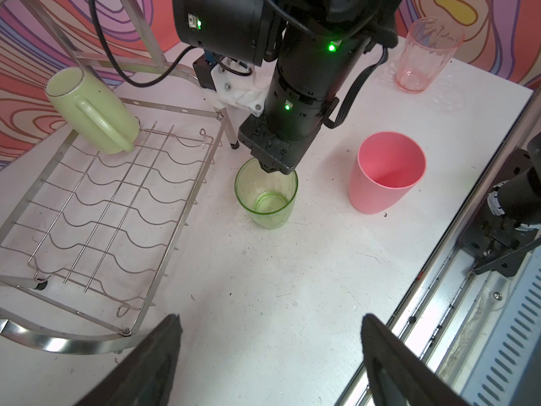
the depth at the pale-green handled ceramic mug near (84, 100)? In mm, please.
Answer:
313 millimeters
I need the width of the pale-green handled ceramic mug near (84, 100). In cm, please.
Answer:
7.5 centimeters
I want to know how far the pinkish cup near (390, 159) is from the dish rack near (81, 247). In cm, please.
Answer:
51.0 centimeters
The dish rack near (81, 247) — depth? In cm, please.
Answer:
38.4 centimeters
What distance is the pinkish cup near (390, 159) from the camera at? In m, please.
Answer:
0.323 meters
